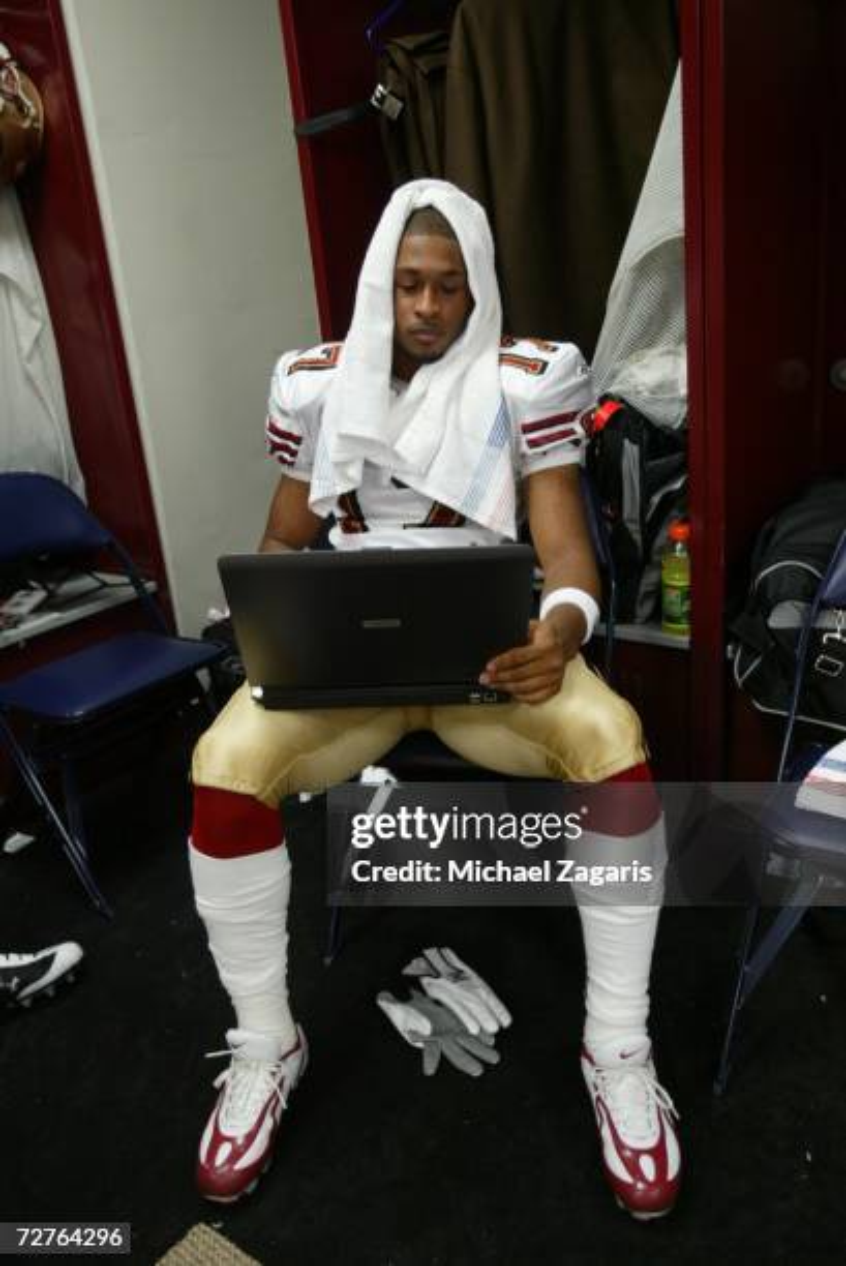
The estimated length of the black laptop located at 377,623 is thirty-eight centimetres.
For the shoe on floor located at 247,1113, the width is nine centimetres.
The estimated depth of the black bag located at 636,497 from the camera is two hundred twenty-five centimetres.
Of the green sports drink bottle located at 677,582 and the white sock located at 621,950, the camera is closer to the white sock.
